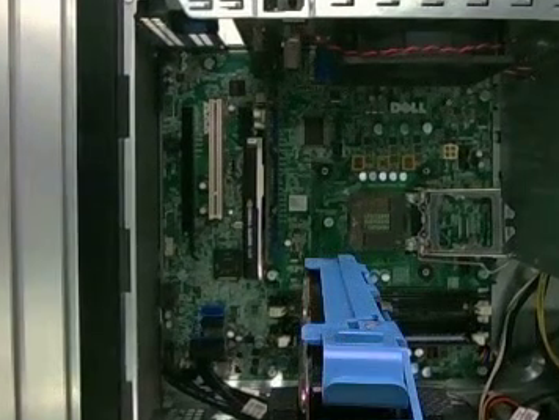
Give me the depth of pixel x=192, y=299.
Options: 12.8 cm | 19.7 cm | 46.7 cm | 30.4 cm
46.7 cm
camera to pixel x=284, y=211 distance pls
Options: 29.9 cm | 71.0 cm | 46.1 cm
46.1 cm
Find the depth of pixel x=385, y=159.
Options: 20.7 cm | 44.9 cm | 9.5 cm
44.9 cm
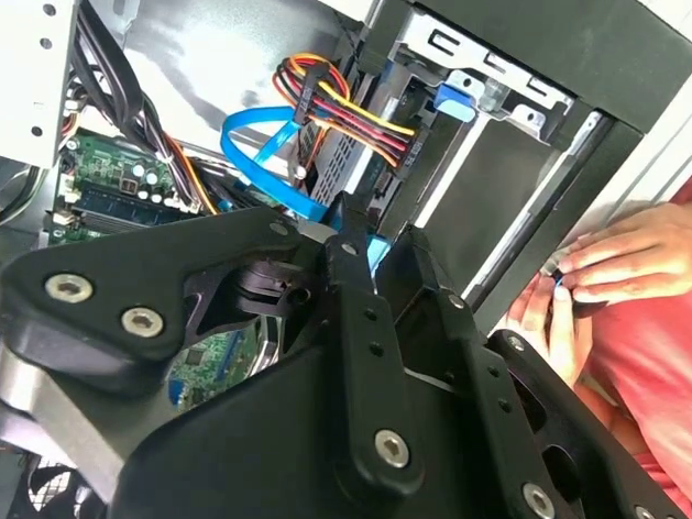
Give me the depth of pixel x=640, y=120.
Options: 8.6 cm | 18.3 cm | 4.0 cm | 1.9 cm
18.3 cm
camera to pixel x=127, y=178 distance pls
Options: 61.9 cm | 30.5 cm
30.5 cm
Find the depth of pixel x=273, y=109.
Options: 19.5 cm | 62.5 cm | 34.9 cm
19.5 cm
